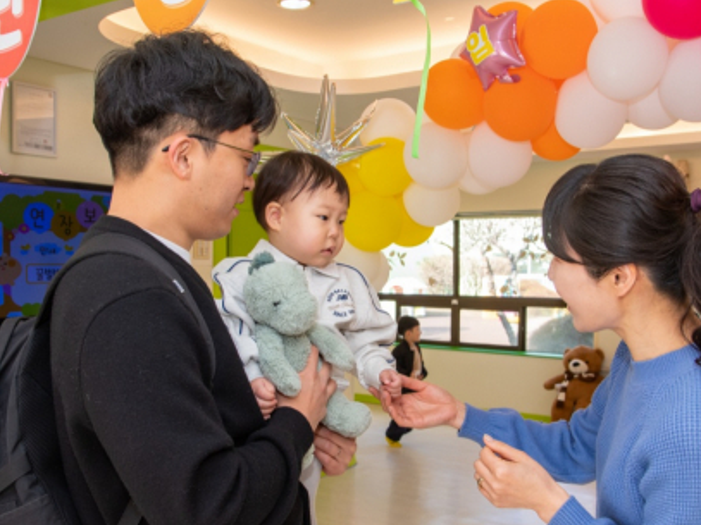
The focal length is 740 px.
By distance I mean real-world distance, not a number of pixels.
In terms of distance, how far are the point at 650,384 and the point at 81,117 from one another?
414 centimetres

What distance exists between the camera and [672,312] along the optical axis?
121 centimetres

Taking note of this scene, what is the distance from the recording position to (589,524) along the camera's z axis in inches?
43.5

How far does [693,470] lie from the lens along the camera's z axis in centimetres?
103

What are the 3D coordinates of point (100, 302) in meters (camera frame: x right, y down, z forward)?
(-0.30, 0.05, 0.91)

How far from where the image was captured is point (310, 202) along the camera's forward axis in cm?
167

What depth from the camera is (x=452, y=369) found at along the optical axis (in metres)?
7.92

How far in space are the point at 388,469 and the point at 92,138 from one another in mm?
3193

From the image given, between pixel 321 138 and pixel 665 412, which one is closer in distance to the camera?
pixel 665 412

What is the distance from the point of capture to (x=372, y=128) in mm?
3903

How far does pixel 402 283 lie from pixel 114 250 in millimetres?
7789

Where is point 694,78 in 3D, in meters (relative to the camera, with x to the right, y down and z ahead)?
(1.21, -0.64, 2.62)

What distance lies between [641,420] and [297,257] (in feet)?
2.79

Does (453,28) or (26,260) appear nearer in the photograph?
(26,260)

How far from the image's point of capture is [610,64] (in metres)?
2.65

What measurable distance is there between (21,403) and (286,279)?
53cm

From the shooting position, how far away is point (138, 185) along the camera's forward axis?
43.9 inches

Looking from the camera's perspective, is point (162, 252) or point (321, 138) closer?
point (162, 252)

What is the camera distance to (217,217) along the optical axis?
117 centimetres

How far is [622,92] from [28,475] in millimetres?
2364

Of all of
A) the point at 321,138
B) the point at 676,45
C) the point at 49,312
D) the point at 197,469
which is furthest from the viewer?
the point at 321,138

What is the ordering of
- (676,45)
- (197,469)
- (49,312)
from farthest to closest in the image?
(676,45)
(49,312)
(197,469)

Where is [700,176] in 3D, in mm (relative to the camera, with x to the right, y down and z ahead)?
(3154, -773, 6696)
